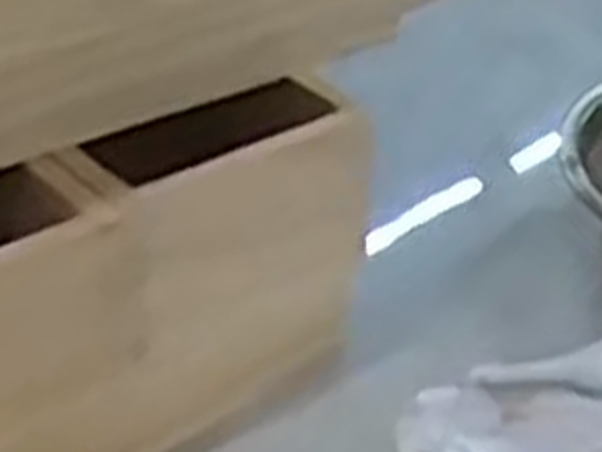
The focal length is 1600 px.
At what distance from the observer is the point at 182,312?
0.533m

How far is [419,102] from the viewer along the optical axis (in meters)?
0.848

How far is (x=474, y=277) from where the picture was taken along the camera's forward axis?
0.699 metres

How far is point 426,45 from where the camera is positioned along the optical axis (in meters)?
0.867

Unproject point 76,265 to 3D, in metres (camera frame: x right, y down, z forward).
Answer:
(-0.066, 0.012, 0.482)

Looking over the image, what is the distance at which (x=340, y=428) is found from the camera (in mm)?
606

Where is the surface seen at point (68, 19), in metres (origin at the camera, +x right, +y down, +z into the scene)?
(-0.062, -0.055, 0.438)

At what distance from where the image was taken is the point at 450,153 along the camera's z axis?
789 mm

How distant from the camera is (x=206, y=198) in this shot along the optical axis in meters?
0.519

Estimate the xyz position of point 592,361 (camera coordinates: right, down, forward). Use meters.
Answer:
(0.108, 0.050, 0.585)

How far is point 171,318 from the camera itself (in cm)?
53.2

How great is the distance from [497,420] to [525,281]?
4.23 inches

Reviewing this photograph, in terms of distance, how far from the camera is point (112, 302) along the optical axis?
0.503 meters
